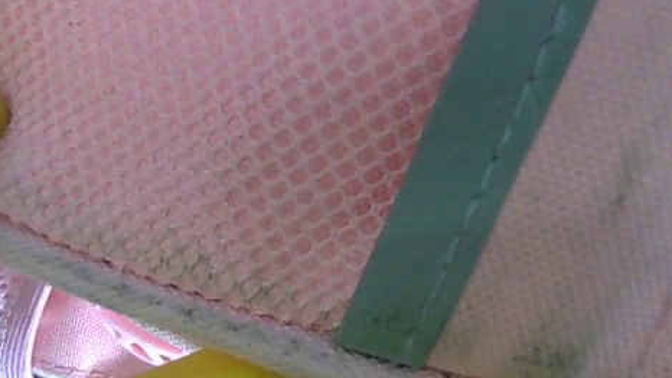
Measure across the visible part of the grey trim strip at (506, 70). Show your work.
Real size: about 1.1 cm
Endpoints: (460, 49), (554, 92)
Size in pixels = sqrt((554 - 460)^2 + (92 - 49)^2) = 103 px
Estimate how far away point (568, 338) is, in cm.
6.7
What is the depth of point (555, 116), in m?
0.061
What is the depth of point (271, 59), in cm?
6.5
